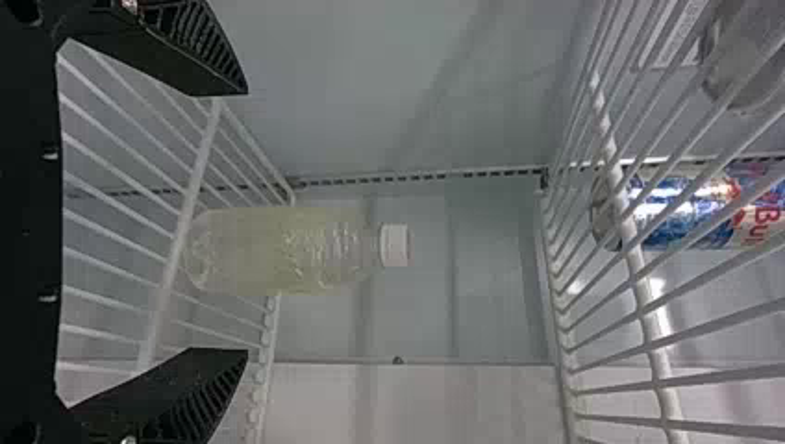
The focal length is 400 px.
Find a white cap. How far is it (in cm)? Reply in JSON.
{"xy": [393, 246], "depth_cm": 26.6}
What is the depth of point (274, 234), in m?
0.265
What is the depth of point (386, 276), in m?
0.435
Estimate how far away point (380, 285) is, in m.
0.432
